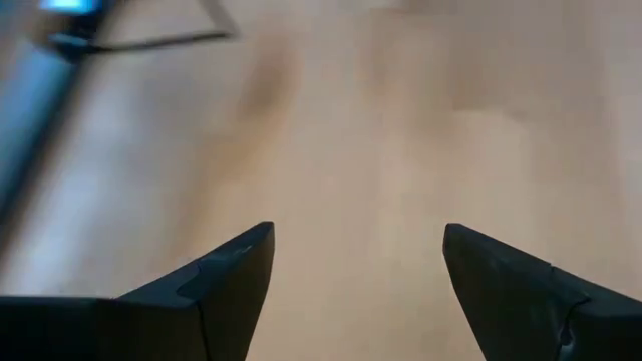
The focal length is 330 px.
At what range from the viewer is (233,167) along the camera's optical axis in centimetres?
28.1

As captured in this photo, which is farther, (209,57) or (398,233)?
(209,57)

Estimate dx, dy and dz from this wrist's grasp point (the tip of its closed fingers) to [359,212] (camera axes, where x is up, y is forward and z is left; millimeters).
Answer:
(-1, 122, -15)

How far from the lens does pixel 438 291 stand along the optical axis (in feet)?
0.645

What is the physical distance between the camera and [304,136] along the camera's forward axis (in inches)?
10.65

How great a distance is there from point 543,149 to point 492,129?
0.034m

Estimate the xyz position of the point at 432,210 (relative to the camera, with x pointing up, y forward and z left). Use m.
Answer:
(-0.018, 0.216, -0.073)

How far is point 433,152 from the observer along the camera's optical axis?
0.231 meters

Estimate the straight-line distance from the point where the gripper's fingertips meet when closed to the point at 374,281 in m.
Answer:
0.112

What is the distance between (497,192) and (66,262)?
14.46 inches

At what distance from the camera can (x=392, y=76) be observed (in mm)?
267

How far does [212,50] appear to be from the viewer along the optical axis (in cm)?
35.3

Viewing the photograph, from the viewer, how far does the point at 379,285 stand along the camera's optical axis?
208 millimetres

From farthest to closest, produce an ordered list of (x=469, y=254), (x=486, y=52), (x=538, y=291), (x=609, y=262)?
(x=486, y=52) > (x=609, y=262) > (x=469, y=254) > (x=538, y=291)

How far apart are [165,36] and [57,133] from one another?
0.172 meters

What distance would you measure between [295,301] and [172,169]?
0.174m

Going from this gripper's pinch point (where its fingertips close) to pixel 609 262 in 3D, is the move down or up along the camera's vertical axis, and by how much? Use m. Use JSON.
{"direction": "down", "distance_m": 0.024}

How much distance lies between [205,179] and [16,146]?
0.933 feet

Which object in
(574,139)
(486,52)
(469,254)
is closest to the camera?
(469,254)

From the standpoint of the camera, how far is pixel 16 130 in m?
0.398

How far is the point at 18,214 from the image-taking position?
34.5 cm

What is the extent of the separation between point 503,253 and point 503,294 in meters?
0.014

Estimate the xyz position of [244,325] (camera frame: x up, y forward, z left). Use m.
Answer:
(-0.035, 0.080, 0.020)

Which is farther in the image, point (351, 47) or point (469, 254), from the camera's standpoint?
point (351, 47)

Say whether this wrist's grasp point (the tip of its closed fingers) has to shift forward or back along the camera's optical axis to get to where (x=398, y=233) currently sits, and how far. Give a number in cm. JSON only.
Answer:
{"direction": "forward", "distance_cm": 10.8}

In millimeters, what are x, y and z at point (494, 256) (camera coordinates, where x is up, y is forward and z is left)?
(-18, 81, -43)

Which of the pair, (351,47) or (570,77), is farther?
(351,47)
